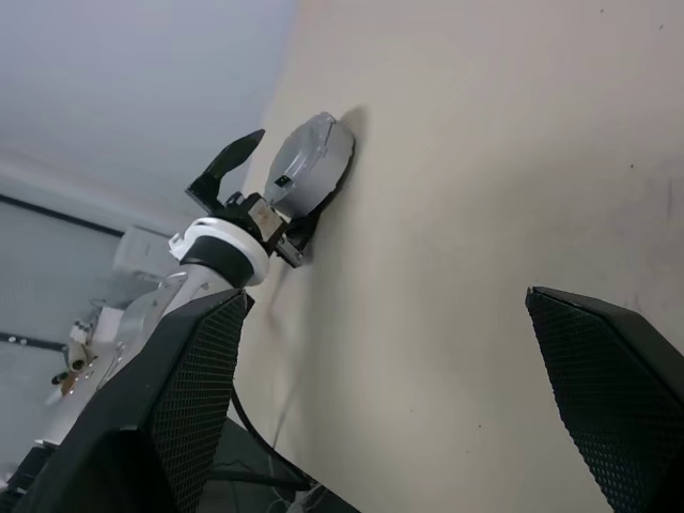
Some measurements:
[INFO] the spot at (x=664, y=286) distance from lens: 13 cm
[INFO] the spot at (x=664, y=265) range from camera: 13 cm
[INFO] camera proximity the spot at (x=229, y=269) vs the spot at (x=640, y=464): the spot at (x=640, y=464)
